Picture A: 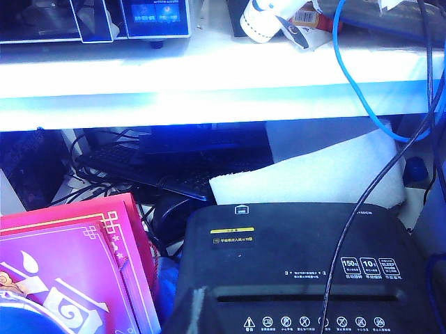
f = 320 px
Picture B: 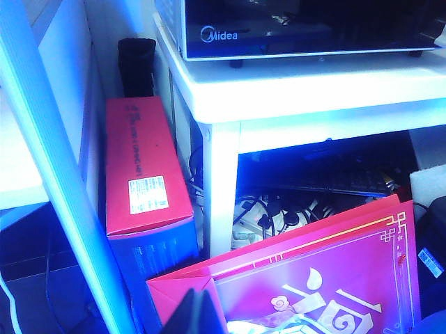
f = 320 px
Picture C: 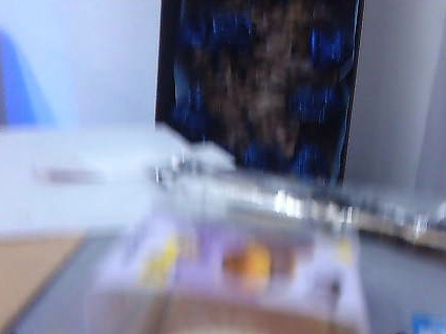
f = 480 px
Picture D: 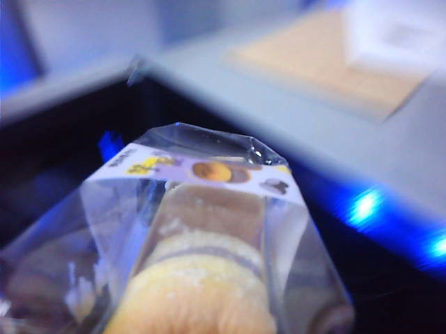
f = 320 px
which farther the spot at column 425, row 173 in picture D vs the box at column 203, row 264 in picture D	the spot at column 425, row 173 in picture D
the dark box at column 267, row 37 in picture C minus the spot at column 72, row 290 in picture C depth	311 mm
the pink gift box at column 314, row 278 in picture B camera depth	479 mm
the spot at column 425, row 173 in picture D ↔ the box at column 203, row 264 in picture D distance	137 mm
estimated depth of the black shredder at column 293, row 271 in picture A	419 mm
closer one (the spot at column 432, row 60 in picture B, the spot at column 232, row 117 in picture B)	the spot at column 232, row 117 in picture B
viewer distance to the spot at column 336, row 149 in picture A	507 mm
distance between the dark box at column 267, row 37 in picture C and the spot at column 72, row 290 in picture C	384 mm
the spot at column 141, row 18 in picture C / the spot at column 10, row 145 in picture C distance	311 mm
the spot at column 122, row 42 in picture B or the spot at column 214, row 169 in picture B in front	the spot at column 214, row 169 in picture B
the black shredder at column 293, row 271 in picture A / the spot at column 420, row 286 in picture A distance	155 mm
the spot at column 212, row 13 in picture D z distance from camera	489 mm
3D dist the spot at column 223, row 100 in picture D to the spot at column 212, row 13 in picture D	341 mm
